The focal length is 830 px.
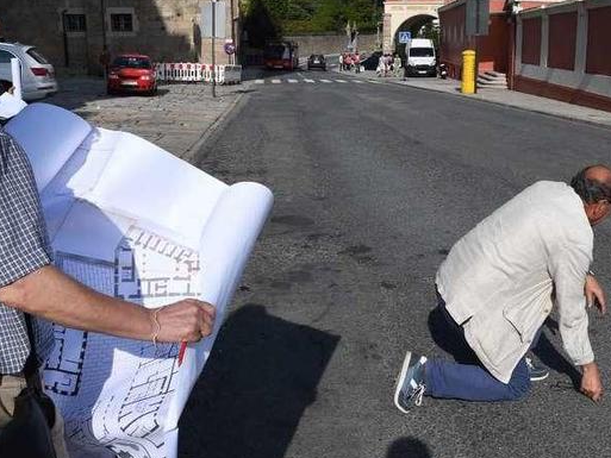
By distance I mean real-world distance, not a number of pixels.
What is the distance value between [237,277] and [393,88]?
35935mm

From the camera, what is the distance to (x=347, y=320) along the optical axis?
5.60 meters

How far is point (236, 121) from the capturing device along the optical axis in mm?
20499

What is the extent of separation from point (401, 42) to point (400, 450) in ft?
228

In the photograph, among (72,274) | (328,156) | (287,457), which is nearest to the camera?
(72,274)

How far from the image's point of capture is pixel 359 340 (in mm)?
5212

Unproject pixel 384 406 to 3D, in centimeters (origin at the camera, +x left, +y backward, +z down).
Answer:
(-41, -427, 92)

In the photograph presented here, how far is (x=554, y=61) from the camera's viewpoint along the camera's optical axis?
2957 cm

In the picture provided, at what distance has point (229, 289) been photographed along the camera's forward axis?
7.77 ft

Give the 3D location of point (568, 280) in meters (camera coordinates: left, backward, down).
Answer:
(-1.23, -3.80, 0.24)

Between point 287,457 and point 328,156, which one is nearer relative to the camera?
point 287,457

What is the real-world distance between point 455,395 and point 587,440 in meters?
0.72

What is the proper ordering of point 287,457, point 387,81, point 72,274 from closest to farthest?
point 72,274 < point 287,457 < point 387,81

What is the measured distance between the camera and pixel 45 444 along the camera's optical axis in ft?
6.64

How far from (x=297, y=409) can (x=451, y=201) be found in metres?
5.71

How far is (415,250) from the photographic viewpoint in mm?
7380

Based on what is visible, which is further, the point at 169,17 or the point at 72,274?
the point at 169,17

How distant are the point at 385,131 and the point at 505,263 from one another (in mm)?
13934

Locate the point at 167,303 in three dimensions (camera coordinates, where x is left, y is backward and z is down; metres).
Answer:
(0.38, -2.37, 0.21)

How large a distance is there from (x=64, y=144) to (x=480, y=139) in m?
14.2

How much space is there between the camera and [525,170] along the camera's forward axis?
11.8 meters

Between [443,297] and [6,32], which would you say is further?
[6,32]

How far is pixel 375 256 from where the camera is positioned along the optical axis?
7.24 m
